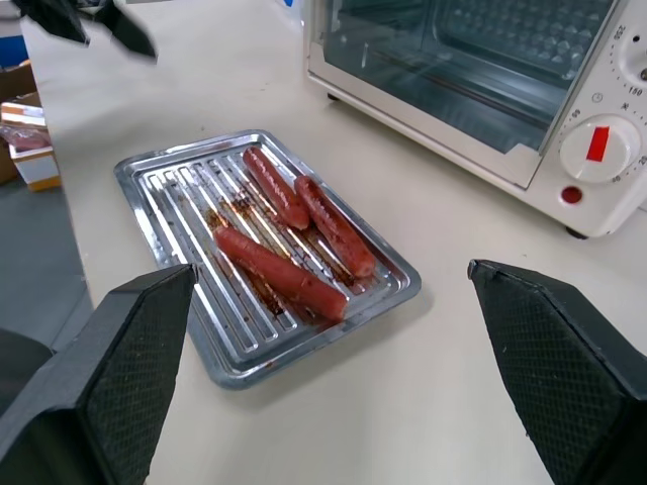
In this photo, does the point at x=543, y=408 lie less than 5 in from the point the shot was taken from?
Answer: yes
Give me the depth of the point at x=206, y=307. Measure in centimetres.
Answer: 23.7 cm
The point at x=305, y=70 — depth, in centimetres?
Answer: 43.0 cm
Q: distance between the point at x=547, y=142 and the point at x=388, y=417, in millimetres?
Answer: 226 mm
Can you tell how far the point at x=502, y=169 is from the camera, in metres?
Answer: 0.319 m
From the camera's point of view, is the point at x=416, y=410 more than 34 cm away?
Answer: no
